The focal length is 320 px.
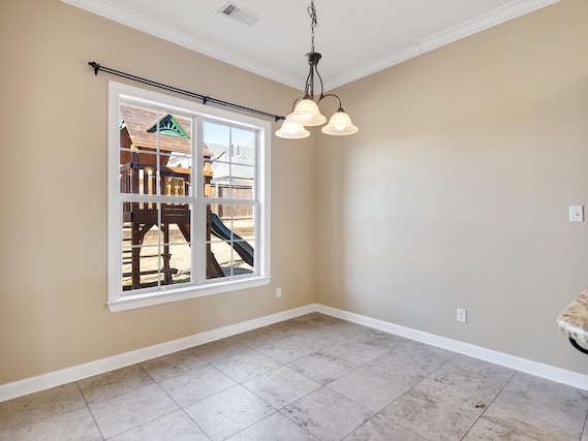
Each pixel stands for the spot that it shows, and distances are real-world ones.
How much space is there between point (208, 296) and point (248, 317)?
58 cm

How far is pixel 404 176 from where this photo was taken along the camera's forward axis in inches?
134

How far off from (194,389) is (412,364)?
1801 millimetres

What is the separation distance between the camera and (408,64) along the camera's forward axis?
335 centimetres

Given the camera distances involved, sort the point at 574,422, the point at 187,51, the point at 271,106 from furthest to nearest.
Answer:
the point at 271,106 → the point at 187,51 → the point at 574,422

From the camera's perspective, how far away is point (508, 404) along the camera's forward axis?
219 cm

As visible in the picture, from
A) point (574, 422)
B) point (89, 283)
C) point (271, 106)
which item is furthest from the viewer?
point (271, 106)

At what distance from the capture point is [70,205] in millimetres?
2448

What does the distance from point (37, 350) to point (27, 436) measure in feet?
2.13

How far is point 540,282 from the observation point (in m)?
2.56

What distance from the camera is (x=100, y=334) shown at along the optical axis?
2.59m

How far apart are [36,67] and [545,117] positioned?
3834mm

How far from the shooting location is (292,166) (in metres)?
4.03

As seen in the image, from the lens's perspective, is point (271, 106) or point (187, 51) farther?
point (271, 106)

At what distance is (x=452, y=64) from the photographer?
3.05 meters

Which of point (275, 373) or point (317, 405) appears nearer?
point (317, 405)

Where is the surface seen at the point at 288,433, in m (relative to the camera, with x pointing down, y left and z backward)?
(1.24, 0.03, -1.89)

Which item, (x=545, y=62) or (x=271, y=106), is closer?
(x=545, y=62)

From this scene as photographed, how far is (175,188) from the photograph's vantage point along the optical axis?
3.14 m

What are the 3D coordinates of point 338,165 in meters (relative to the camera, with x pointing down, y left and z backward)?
(-0.68, -0.56, -4.05)

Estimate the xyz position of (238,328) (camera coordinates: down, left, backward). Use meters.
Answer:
(1.18, 0.61, -3.48)

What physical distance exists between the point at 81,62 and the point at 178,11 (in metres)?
0.88

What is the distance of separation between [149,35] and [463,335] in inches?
154
